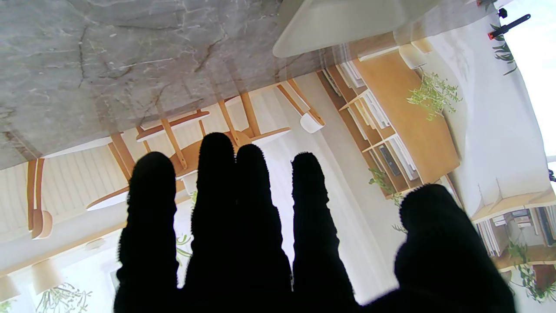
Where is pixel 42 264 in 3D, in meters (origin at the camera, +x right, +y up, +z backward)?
(-0.391, -0.180, -0.395)

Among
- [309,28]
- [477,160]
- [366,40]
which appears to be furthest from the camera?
[477,160]

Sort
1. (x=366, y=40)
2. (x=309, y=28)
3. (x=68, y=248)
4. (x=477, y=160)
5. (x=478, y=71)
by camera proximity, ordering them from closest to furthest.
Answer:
(x=309, y=28), (x=68, y=248), (x=366, y=40), (x=477, y=160), (x=478, y=71)

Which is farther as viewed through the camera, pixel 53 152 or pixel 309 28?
pixel 53 152

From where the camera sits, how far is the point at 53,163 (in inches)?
16.92

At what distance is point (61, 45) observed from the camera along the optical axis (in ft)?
0.602

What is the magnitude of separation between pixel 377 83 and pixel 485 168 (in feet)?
1.252

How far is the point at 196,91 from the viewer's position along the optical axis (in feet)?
1.325

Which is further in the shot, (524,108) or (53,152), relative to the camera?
(524,108)

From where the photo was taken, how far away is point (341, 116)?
0.557 metres

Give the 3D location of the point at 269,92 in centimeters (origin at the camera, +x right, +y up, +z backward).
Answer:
(-0.5, 15.1, -54.6)

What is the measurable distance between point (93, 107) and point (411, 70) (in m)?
0.711

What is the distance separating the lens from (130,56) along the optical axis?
23.4 centimetres

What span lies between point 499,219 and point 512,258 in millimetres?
107

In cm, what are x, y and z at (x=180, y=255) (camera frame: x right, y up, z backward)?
(-16.8, -17.9, -43.3)

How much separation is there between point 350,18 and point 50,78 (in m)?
0.351

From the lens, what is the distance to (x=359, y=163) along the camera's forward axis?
528mm

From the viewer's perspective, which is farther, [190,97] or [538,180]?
[538,180]

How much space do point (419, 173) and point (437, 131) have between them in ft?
0.445

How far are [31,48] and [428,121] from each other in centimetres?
71.1

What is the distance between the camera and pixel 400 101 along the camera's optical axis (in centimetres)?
59.5

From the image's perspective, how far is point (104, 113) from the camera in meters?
0.346

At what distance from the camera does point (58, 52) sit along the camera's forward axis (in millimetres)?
190
